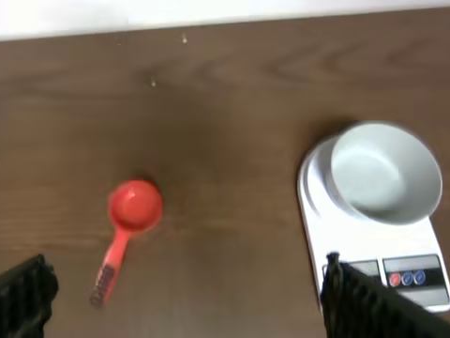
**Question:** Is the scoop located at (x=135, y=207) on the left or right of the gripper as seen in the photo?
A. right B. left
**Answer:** B

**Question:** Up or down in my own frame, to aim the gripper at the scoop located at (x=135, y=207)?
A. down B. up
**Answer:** A

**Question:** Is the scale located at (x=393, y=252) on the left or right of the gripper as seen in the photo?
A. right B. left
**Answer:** A

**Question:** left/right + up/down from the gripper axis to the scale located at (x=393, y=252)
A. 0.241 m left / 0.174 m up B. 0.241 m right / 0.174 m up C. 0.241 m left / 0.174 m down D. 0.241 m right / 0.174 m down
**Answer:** D

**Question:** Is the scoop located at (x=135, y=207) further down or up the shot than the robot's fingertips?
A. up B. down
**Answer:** A

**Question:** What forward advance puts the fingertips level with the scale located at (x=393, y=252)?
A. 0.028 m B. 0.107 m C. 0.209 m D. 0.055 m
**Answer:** C

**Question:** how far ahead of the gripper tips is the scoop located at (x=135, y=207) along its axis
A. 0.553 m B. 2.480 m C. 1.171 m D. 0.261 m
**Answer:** D

